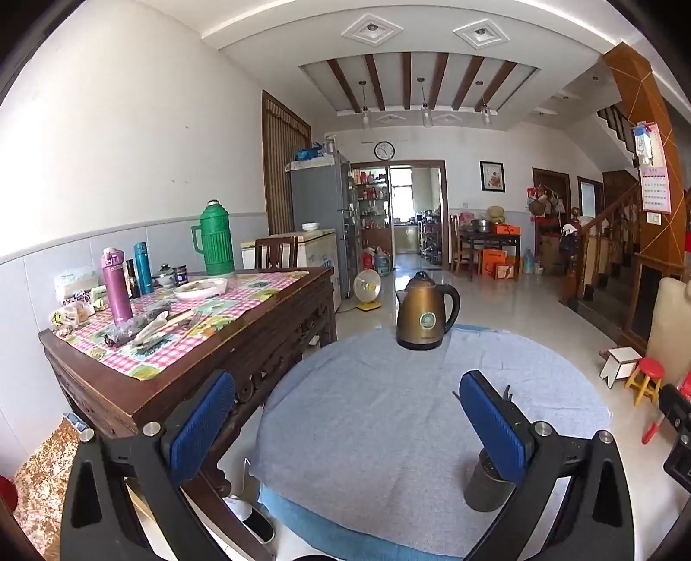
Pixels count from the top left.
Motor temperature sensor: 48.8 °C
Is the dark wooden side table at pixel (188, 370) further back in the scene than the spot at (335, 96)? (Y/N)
N
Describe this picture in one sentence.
A wide-angle view of a home interior shows black and blue gripper fingers in front of a cloth-covered round table, with a cluttered wooden table to the left and a staircase to the right.
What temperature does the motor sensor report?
The motor sensor reports 48.8 °C.
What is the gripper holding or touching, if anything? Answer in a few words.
Nothing, as far as visible.
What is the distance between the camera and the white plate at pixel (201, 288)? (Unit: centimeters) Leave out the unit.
75.7
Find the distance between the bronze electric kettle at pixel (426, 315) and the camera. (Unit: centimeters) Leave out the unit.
76.9
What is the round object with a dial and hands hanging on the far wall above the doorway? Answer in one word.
Clock
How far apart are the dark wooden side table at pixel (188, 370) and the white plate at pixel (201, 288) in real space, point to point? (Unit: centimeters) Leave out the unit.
46.4
